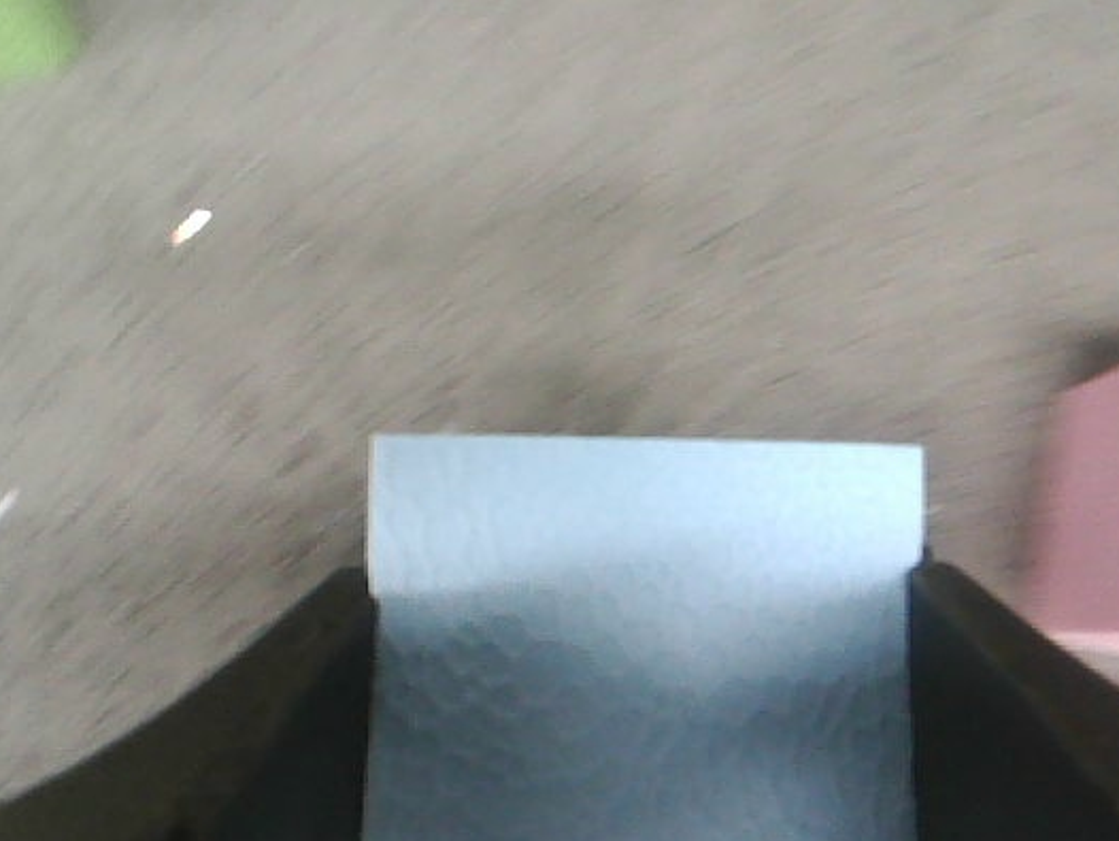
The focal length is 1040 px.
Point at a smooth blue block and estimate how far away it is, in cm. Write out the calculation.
Pixel: (643, 727)
Edges: (377, 694), (905, 694)
Span in pixels = 905 - 377 = 528 px
Actual span: about 5.4 cm
Distance = focal length * actual span / span in pixels = 1040 * 5.4 / 528 = 10.6 cm
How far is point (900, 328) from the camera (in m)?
0.27
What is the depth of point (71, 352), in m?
0.24
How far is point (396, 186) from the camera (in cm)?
26.2
